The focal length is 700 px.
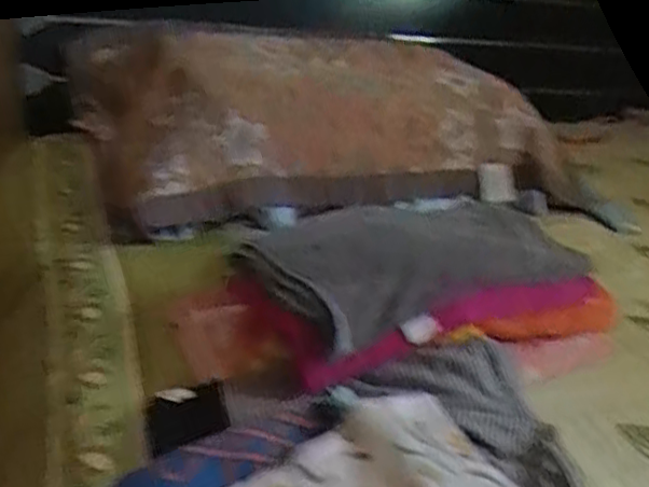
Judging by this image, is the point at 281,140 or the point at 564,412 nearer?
the point at 564,412

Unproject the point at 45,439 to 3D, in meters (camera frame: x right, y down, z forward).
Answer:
(-0.230, 0.162, 0.575)

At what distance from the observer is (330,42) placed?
1.080 metres

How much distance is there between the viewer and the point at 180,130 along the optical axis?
2.540 ft

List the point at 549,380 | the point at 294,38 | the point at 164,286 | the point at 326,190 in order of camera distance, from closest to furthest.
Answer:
the point at 549,380
the point at 164,286
the point at 326,190
the point at 294,38

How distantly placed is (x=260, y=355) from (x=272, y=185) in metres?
0.284

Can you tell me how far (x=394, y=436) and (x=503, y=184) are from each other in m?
0.622

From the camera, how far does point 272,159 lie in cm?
86.3

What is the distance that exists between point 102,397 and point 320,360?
0.196 metres

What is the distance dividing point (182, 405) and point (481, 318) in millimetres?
261

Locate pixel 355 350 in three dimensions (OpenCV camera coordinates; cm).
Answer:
(2.4, 8.5, 54.9)

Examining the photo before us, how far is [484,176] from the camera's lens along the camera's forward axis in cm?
100.4

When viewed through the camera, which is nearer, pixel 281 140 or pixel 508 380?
pixel 508 380

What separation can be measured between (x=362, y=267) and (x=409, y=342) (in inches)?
2.88

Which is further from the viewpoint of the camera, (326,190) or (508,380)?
(326,190)

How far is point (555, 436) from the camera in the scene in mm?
548

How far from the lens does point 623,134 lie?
131.6 centimetres

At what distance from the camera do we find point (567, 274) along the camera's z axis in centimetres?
64.0

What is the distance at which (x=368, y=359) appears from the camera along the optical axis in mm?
555

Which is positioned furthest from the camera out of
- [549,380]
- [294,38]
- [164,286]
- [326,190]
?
[294,38]

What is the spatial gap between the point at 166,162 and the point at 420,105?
1.128ft

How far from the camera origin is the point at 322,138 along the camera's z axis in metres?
0.915

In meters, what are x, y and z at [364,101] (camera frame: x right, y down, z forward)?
(0.054, -0.190, 0.932)
